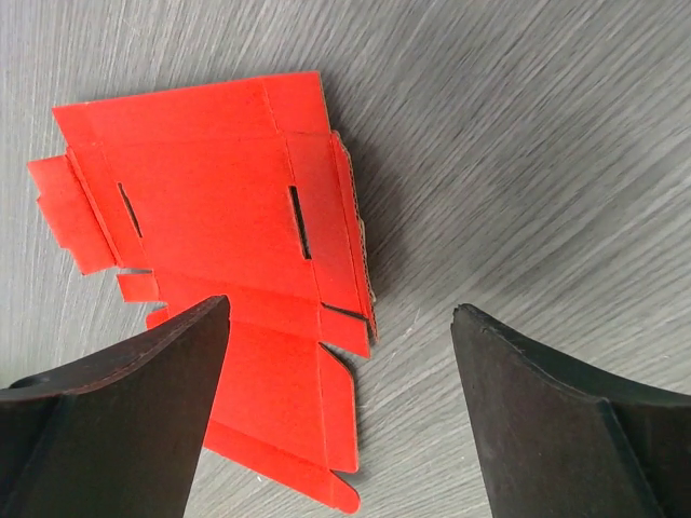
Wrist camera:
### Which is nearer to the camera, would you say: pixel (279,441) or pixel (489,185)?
pixel (489,185)

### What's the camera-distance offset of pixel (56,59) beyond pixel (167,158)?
35 mm

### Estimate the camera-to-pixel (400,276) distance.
176 mm

